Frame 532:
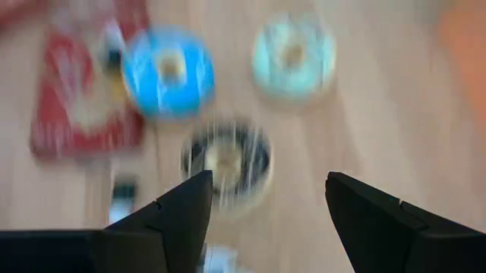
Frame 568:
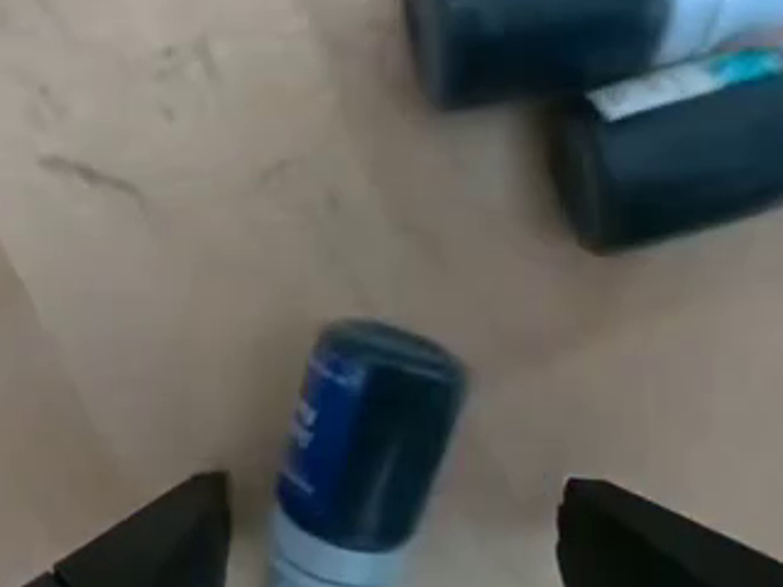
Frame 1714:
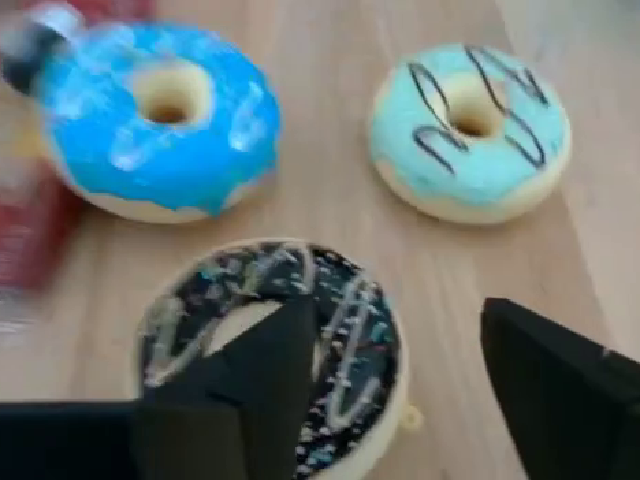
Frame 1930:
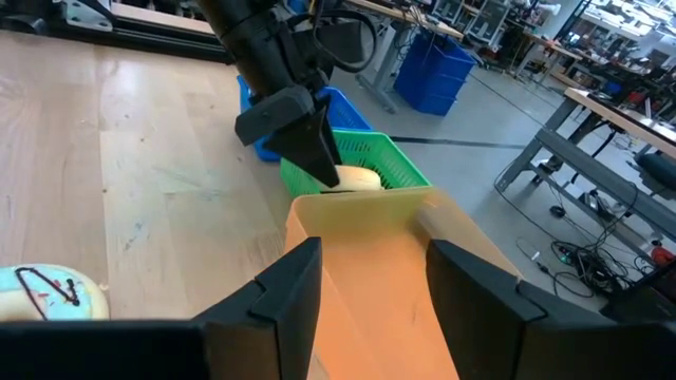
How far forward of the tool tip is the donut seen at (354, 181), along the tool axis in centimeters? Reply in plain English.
Approx. 21.2 centimeters.
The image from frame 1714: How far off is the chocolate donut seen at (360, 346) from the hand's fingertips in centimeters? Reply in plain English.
Looks like 2.5 centimeters.
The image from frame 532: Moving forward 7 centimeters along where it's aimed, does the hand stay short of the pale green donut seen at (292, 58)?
Yes.
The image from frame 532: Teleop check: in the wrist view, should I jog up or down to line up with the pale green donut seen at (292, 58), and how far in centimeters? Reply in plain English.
Estimate: 4.5 centimeters up.
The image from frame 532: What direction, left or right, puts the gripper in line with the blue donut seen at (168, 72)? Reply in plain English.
I'd say left.
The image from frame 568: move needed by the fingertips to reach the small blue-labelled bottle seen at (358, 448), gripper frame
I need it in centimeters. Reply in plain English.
Looks like 0.5 centimeters to the left, 1.4 centimeters up and 1.1 centimeters back.
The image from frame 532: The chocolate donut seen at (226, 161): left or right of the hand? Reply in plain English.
Should be left.
